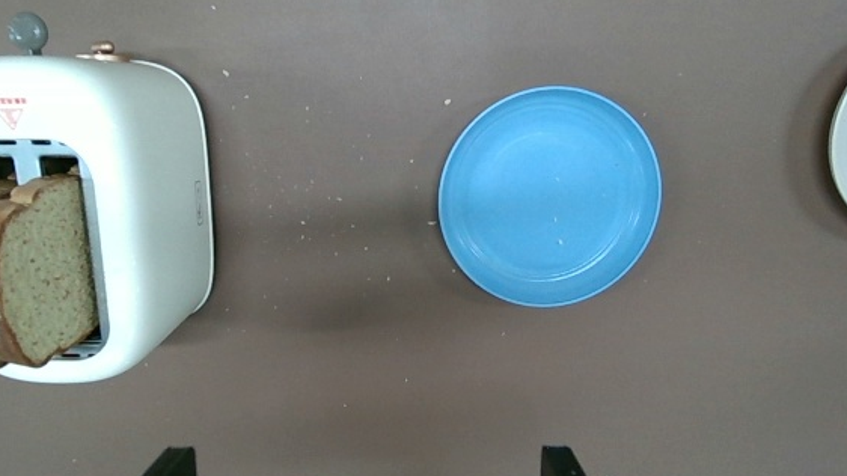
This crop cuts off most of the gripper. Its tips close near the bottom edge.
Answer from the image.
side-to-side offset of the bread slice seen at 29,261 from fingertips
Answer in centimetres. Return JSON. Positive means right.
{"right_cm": -21.1}
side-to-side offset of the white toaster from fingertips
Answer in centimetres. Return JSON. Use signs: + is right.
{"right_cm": -17.8}
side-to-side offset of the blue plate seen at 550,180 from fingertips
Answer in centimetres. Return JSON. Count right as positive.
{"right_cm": 14.0}
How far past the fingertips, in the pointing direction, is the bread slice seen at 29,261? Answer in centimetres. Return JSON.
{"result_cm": 17.7}
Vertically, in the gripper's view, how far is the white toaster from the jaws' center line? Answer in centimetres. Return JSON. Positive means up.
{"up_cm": 12.1}
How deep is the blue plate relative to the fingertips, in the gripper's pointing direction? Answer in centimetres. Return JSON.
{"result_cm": 37.6}
